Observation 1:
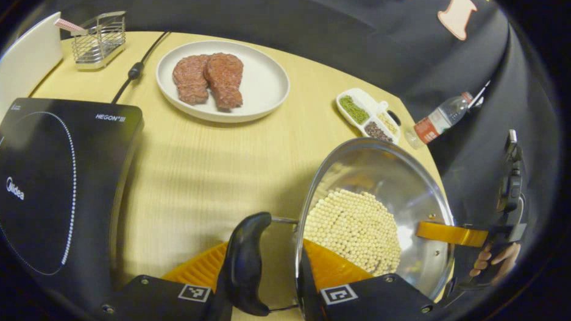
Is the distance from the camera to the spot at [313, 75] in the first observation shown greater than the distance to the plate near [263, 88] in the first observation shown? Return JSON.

{"answer": true}

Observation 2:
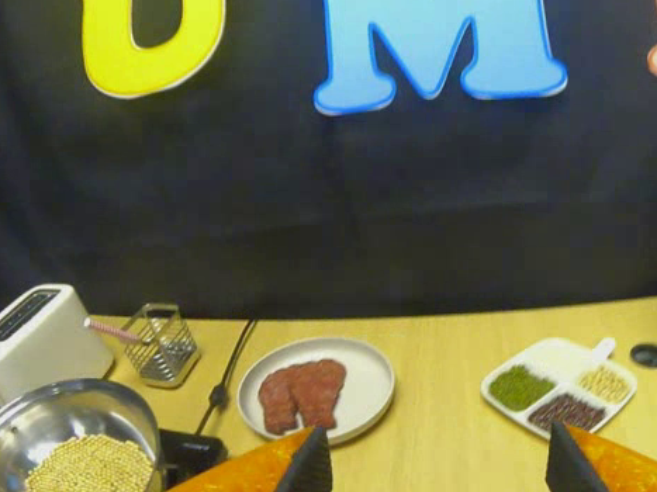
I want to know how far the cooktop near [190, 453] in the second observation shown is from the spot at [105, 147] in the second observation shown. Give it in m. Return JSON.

{"answer_m": 0.576}

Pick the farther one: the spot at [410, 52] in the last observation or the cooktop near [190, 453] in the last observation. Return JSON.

{"answer": "spot at [410, 52] in the last observation"}

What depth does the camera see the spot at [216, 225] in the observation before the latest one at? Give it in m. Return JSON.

{"answer_m": 0.174}

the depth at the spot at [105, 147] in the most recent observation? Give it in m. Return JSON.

{"answer_m": 0.715}

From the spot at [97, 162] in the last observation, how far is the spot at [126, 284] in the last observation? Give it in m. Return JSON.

{"answer_m": 0.262}

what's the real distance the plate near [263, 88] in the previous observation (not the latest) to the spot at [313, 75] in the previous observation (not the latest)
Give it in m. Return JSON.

{"answer_m": 0.180}

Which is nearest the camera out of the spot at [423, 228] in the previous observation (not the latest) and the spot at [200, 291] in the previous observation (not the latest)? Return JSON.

{"answer": "spot at [200, 291] in the previous observation (not the latest)"}

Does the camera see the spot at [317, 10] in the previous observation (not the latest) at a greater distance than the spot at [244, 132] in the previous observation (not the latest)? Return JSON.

{"answer": true}

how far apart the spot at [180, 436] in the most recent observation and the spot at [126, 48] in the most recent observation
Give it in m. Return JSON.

{"answer_m": 0.637}

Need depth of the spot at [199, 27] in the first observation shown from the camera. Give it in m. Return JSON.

{"answer_m": 0.340}

